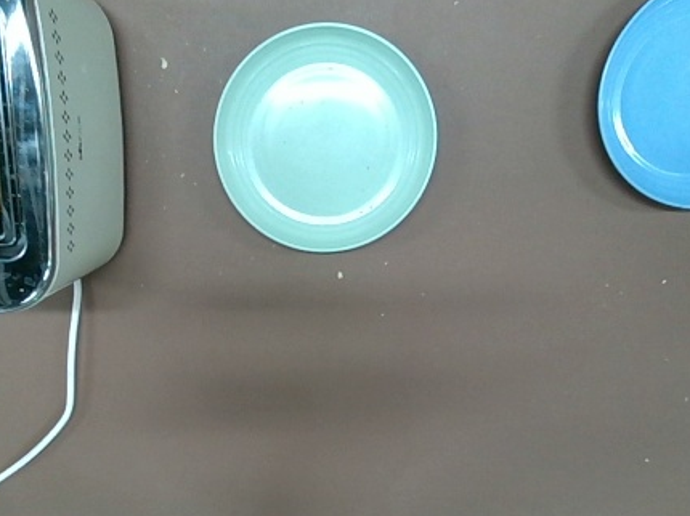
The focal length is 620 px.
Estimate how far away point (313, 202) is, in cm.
58.4
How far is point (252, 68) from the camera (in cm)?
54.2
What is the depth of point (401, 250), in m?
0.600
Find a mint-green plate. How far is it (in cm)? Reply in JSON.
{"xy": [324, 133], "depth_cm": 56.8}
